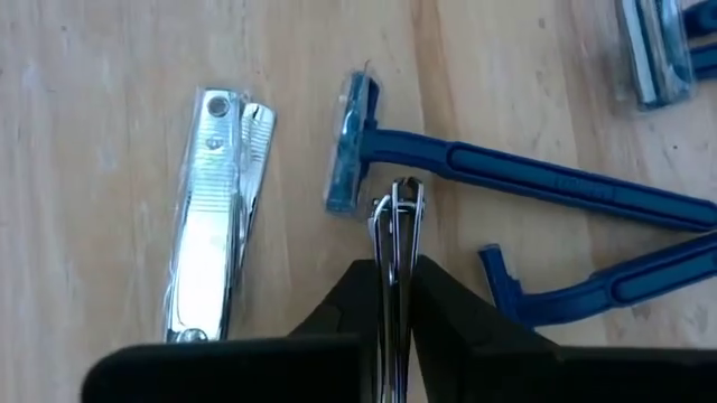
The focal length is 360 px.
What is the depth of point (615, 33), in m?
0.109
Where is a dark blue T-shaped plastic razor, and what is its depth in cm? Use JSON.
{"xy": [468, 163], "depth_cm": 9.4}
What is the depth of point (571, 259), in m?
0.106
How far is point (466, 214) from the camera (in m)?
0.105
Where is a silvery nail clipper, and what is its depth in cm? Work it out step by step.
Location: (232, 124)
Opposite edges: (177, 212), (250, 226)
Apparent span = √((250 - 177)² + (226 - 212)²) = 74 px
True span ≈ 2.1 cm
Depth = focal length × true span / apparent span = 360 × 2.1 / 74 = 10.2 cm
